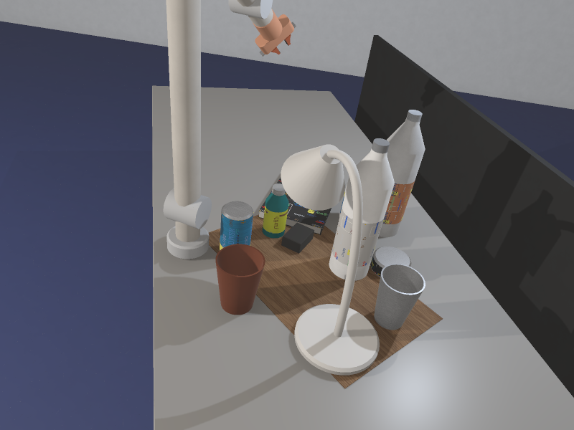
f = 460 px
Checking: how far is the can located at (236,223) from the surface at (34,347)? 1.067 metres
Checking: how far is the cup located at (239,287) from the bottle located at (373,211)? 0.294 metres
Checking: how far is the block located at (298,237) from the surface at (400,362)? 0.353 metres
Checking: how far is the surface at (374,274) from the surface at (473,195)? 0.462 metres
